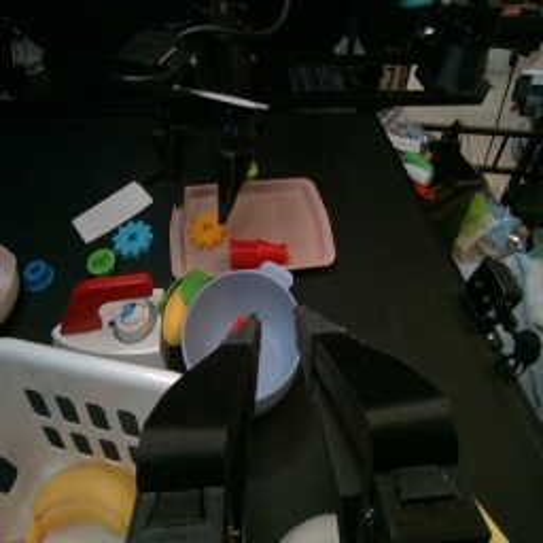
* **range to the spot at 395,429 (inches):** 3
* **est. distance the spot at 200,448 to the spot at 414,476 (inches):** 2
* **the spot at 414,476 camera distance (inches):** 3
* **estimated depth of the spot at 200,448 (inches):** 3
